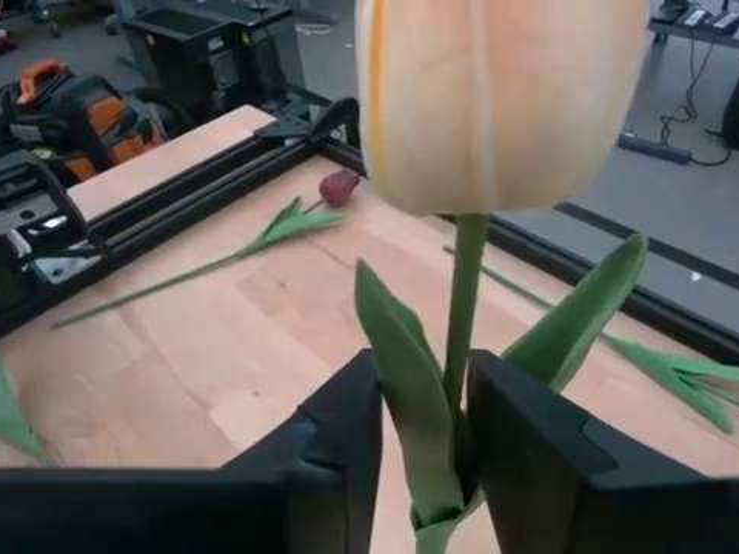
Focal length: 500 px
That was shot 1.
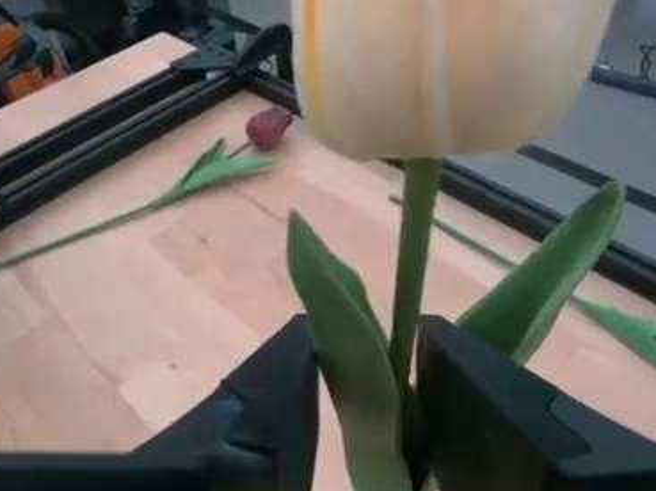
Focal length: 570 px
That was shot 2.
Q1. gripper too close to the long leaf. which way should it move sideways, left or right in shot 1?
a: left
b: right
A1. a

